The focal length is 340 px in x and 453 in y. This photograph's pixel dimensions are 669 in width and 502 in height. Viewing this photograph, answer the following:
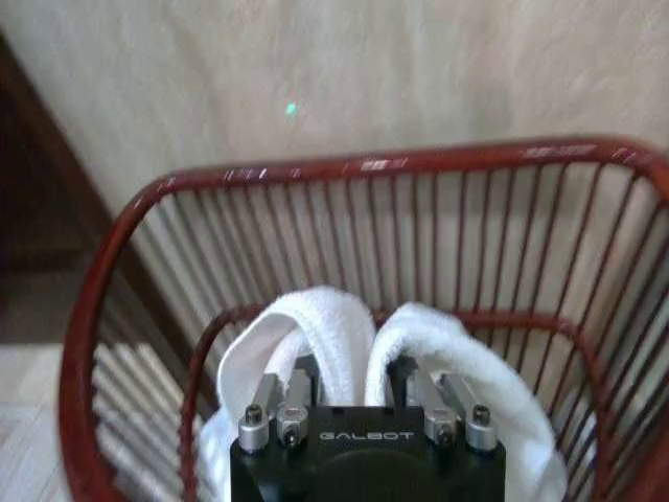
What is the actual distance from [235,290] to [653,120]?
33.3 centimetres

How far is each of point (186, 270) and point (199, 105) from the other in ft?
0.47

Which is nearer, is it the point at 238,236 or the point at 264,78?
the point at 264,78

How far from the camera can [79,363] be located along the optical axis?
0.676 ft

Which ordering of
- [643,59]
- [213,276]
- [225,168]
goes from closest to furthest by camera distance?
[643,59]
[225,168]
[213,276]

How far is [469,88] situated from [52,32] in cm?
28.2

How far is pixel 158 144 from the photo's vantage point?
10.59 inches

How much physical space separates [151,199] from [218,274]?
0.266 ft

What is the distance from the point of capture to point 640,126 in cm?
20.4

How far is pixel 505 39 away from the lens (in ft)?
0.63

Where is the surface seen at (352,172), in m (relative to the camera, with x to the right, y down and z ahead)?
(0.010, -0.047, 0.241)

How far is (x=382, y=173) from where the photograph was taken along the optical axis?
238 mm

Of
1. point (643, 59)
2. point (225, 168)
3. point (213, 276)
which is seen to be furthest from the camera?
point (213, 276)

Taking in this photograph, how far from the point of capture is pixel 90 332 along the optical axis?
22.2 cm

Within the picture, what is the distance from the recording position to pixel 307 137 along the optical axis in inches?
9.62

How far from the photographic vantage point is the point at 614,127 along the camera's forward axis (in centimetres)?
20.6

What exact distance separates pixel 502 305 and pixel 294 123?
21.9 cm

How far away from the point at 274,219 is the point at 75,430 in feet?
0.55

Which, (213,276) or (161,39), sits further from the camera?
(213,276)

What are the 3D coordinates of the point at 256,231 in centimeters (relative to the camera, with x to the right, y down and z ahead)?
(-7.2, -1.9, 30.1)

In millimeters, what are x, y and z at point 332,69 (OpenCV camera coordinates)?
(-3, -91, 216)

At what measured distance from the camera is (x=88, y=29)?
0.23 meters

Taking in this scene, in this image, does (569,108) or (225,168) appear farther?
(225,168)
